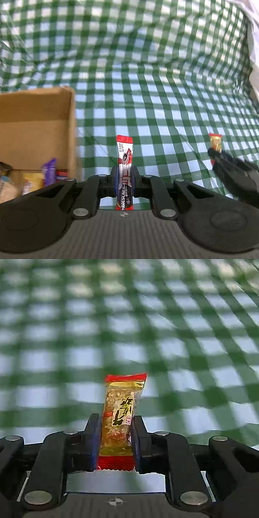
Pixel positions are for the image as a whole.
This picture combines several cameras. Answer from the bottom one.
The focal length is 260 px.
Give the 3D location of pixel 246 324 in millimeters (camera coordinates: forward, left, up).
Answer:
(397, -194, 101)

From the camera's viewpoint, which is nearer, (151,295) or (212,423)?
(212,423)

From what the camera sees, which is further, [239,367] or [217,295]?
[217,295]

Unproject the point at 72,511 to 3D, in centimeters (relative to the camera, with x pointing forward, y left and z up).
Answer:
(5.5, 1.2, -2.9)

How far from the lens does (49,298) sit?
0.422 m

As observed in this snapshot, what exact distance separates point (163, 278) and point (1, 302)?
307 mm

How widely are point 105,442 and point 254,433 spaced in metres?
0.201

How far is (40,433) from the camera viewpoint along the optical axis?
0.258 m

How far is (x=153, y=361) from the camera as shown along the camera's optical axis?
13.14 inches

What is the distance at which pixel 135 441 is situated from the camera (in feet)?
0.364

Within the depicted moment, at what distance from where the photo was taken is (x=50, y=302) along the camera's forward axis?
41.3cm

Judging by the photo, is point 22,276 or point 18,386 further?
point 22,276

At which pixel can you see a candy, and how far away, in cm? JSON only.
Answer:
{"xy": [121, 415], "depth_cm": 13.8}

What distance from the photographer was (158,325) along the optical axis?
380mm

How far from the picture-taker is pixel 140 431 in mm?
113

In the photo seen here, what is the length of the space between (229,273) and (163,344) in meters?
0.286

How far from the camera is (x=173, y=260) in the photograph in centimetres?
49.5

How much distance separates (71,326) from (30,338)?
0.208ft
